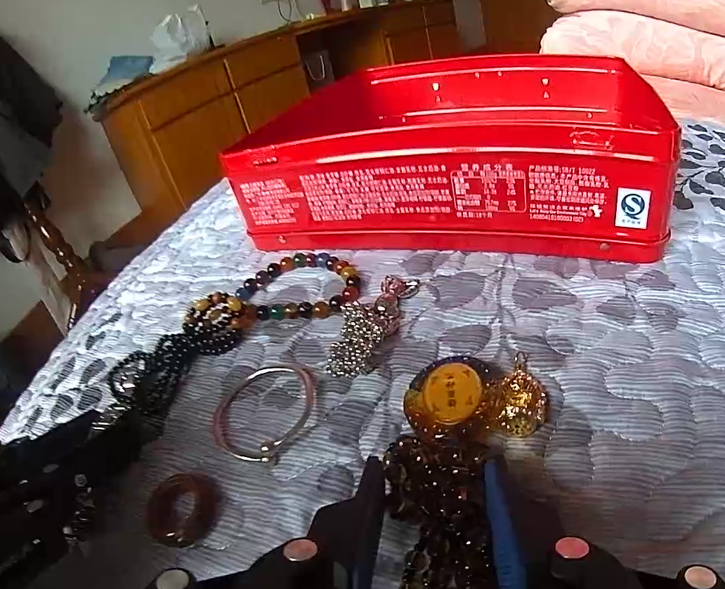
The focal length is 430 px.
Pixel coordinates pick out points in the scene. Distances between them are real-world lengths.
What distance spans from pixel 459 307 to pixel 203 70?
1671mm

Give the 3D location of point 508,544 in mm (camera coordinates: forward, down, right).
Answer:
(72, 49, 28)

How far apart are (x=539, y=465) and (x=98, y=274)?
1.68 meters

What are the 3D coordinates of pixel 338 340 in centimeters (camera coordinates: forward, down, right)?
(19.2, 2.0, -1.1)

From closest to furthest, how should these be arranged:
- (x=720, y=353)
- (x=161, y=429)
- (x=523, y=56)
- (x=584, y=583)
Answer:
(x=584, y=583) < (x=720, y=353) < (x=161, y=429) < (x=523, y=56)

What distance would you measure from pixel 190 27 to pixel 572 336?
1878 millimetres

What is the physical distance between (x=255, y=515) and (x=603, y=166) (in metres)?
0.20

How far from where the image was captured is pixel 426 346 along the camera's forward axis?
0.17 m

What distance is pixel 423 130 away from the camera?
18.4 cm

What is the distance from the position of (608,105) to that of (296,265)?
30.5cm

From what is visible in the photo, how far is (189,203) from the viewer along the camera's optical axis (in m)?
1.57

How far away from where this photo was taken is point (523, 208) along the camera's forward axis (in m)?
0.19

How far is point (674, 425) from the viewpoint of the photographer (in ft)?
0.37

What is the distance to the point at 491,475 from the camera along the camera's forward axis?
10.1cm

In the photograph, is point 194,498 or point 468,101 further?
point 468,101

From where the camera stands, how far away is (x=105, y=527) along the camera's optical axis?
0.465 feet

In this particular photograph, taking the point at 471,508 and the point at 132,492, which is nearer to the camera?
the point at 471,508

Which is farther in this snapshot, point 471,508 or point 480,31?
point 480,31

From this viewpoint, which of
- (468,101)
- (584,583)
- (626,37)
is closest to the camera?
(584,583)

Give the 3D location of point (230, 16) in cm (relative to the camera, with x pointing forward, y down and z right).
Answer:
(185.1, -146.4, -74.2)

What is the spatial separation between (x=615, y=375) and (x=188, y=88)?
1.71m

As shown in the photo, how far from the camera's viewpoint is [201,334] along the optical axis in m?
0.21

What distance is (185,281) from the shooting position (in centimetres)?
28.3
